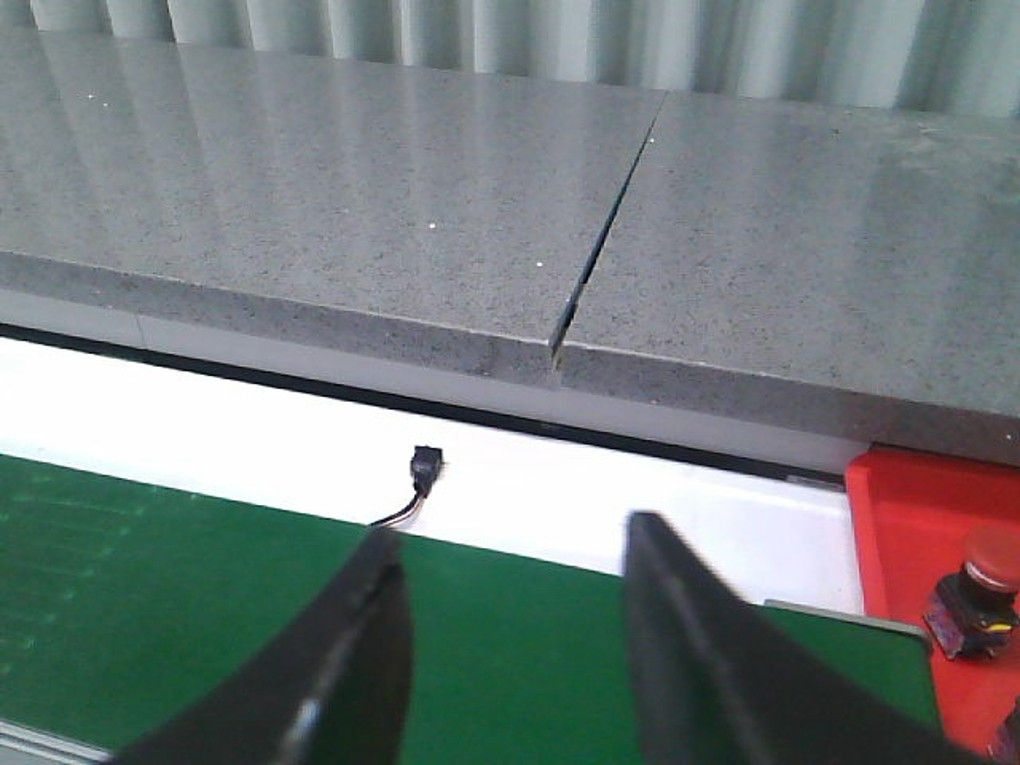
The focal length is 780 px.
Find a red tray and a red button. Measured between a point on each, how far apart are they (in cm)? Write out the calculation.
Red tray: at (915, 502), depth ≈ 53.8 cm
Red button: at (990, 545), depth ≈ 41.9 cm
Gap in the image plane ≈ 2.2 cm
Depth gap = 53.8 - 41.9 = 11.9 cm
Straight-line distance = √(gap in the image plane² + depth gap²) = √(2.2² + 11.9²) = 12.1 cm
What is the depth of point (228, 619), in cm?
39.1
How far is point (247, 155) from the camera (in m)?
0.822
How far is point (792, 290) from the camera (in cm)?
60.5
